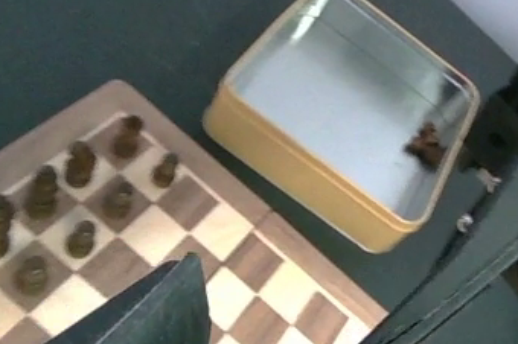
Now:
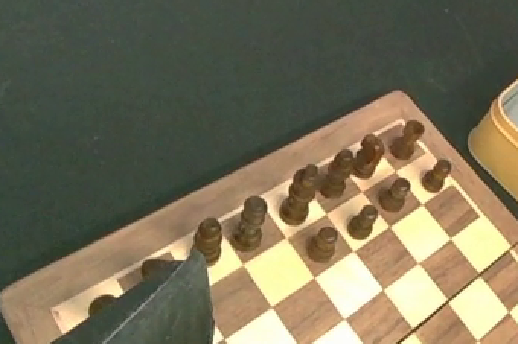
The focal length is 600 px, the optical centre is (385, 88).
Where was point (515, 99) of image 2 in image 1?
[248, 71]
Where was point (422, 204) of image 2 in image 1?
[154, 202]
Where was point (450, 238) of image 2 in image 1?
[187, 232]
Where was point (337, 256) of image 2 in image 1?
[54, 283]
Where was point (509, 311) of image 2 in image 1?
[257, 293]
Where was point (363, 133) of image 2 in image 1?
[73, 137]
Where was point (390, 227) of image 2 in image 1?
[118, 235]
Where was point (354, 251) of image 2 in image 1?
[75, 272]
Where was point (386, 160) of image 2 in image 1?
[106, 162]
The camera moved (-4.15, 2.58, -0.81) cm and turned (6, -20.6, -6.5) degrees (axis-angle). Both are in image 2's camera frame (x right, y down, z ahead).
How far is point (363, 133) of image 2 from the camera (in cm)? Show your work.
Match in image 1: (73, 137)
Lens distortion: small
Without the rotation = (73, 137) rotated by (-6, 20.6, 6.5) degrees = (304, 172)
Shift in x = 304 - 363 = -59 px
Pixels from centre = 304 - 385 = -81 px
Depth = (focal length * move right - pixels from centre * move ahead) / shift = (600 * (-4.15) - (-81) * (-0.81)) / (-59) = (-2490 - 65.61) / (-59) = -2555.61 / (-59) = 43.3 cm
